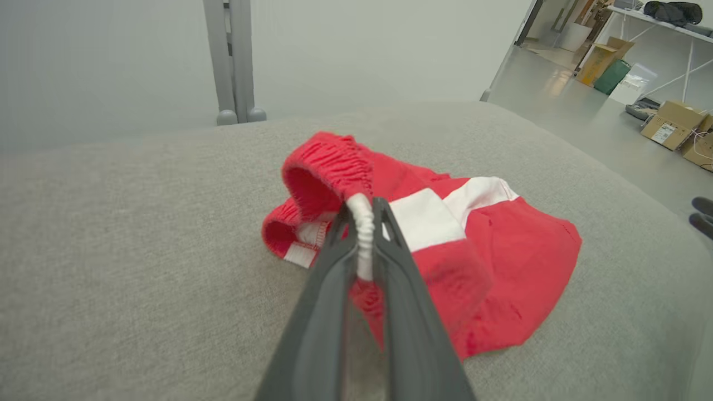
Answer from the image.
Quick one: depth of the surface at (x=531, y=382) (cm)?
17.7 centimeters
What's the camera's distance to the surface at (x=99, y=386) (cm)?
12.8 centimeters
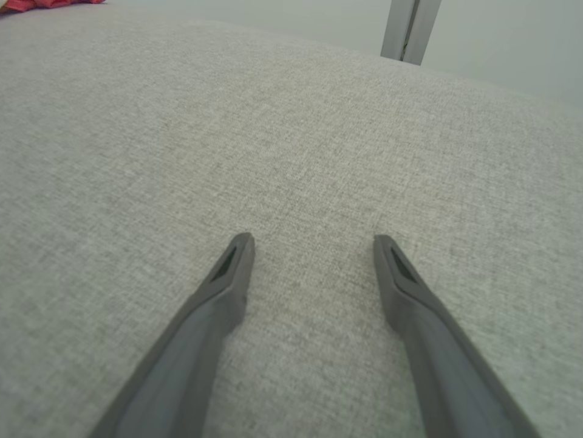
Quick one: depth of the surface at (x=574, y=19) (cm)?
38.9 centimeters
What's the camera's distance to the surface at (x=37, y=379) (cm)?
7.8 centimeters
